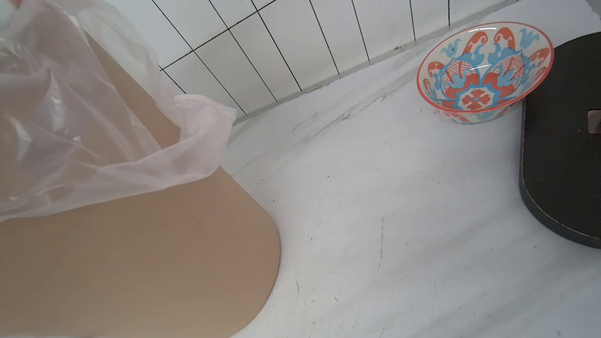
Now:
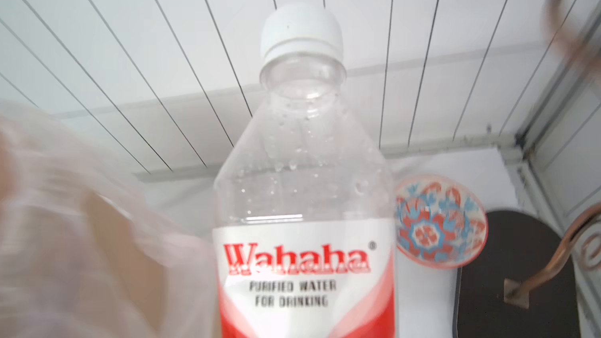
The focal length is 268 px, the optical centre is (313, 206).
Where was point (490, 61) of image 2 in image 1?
out of view
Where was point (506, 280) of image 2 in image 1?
[591, 112]
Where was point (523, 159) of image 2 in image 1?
out of view
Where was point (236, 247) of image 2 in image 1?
moved
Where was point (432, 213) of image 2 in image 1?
[482, 74]
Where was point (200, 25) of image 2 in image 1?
out of view
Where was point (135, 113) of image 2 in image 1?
[176, 69]
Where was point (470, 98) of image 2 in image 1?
out of view
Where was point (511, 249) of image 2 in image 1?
[598, 76]
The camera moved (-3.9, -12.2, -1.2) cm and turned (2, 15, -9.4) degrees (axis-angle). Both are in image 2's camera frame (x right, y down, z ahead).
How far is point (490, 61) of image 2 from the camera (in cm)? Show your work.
Match in image 1: out of view, so can't triangulate
Depth by eye ≈ 36.9 cm
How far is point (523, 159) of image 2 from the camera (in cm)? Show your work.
Match in image 1: out of view, so can't triangulate
Depth by eye ≈ 46.6 cm
